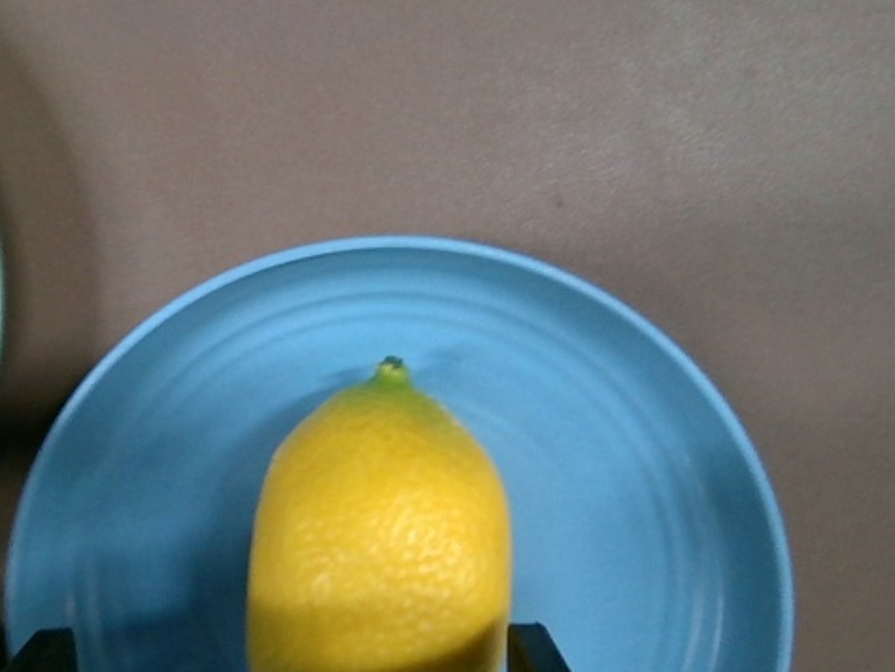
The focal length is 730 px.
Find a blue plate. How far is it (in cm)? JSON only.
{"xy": [639, 480], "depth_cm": 18.6}
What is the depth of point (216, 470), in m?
0.194
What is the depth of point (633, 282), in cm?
19.3
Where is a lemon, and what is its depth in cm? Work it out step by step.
Position in the image: (380, 565)
Edges: (250, 563), (510, 563)
Apparent size = 510 - 250 = 260 px
Physical size ~ 5.5 cm
Depth = focal length * physical size / apparent size = 730 * 5.5 / 260 = 15.4 cm
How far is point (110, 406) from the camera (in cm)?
18.3
